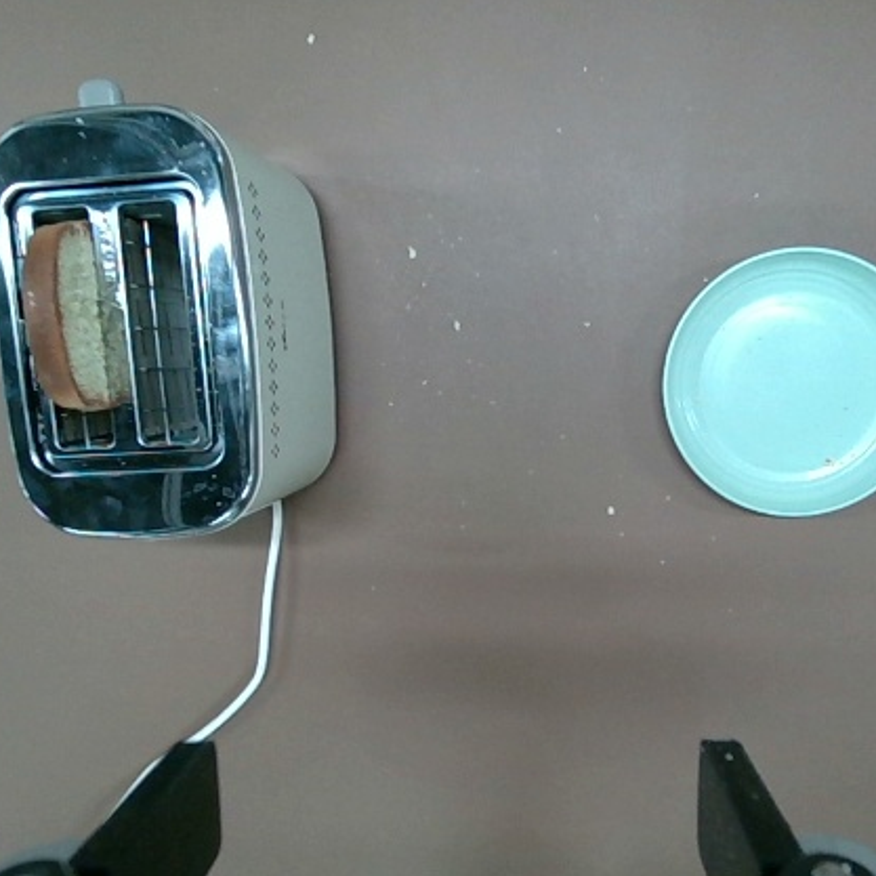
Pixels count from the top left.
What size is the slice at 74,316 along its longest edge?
0.100 m.

